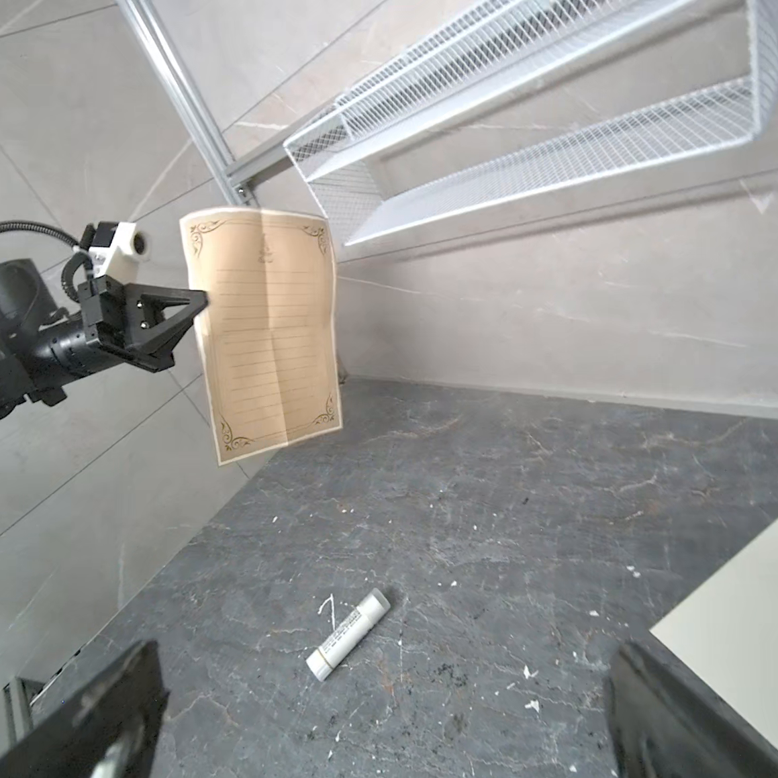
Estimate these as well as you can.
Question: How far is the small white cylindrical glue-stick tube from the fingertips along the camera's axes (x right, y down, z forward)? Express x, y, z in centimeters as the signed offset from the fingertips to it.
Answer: (-6.2, 19.1, 35.7)

